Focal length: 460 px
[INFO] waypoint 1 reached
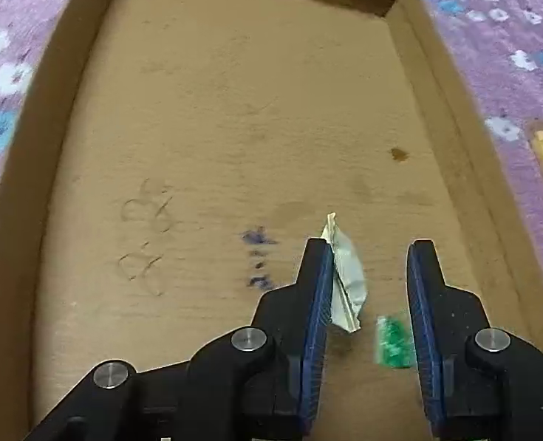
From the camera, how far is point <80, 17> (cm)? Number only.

19.7

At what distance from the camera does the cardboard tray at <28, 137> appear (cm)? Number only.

15.8

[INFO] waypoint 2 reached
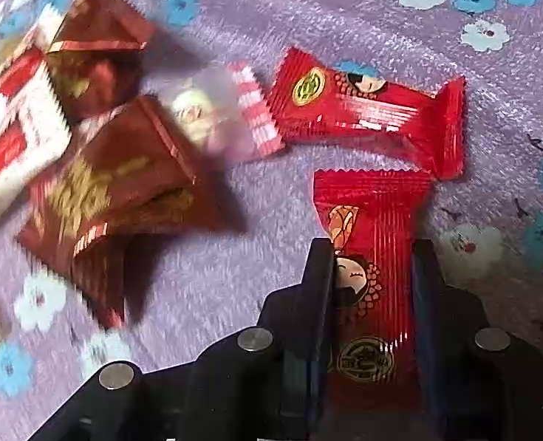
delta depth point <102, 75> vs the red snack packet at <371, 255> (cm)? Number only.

5.0

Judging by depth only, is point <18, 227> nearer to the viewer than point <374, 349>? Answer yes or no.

no

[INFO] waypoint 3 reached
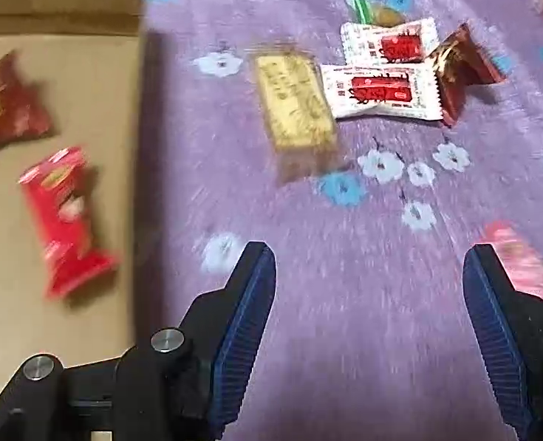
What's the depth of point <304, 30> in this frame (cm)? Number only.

28.8

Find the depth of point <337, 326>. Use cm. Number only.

20.1

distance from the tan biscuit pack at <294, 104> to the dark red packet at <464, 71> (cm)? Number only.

12.2

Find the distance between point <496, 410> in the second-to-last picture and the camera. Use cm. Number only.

6.6

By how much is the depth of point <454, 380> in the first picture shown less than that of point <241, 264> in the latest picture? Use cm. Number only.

4.2

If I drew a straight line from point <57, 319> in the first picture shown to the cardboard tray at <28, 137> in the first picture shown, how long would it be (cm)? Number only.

6.8

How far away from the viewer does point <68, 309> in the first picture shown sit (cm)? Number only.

15.5

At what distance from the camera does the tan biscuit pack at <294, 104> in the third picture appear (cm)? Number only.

24.7

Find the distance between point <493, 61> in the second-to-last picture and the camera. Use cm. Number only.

15.3

